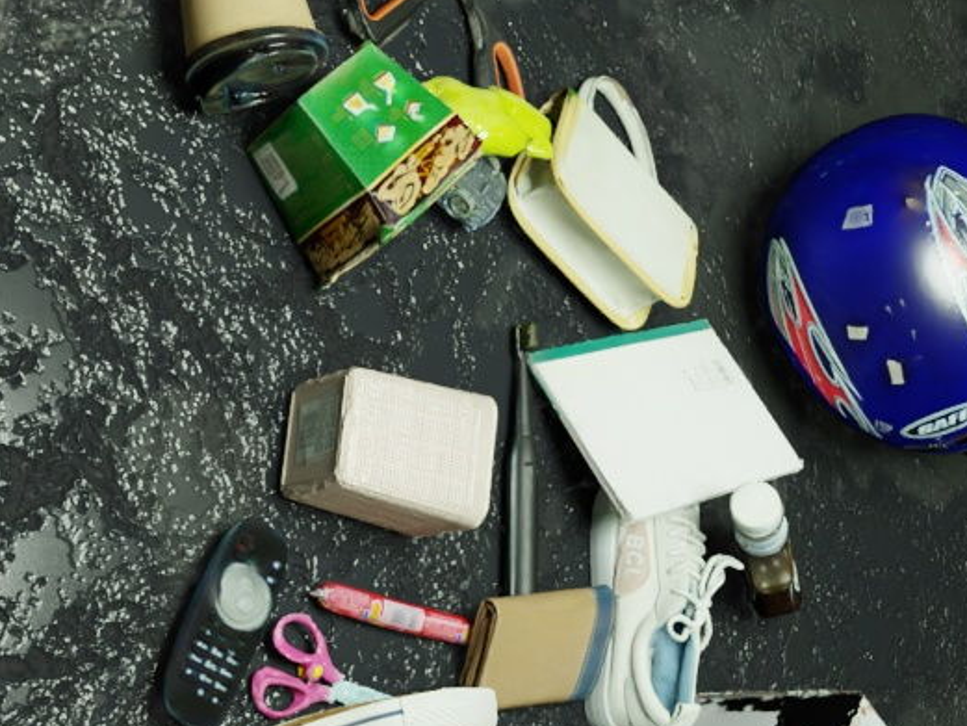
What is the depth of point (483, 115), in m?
1.175
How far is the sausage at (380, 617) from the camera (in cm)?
114.4
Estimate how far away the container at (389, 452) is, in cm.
110.6
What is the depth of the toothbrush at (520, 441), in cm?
122.6
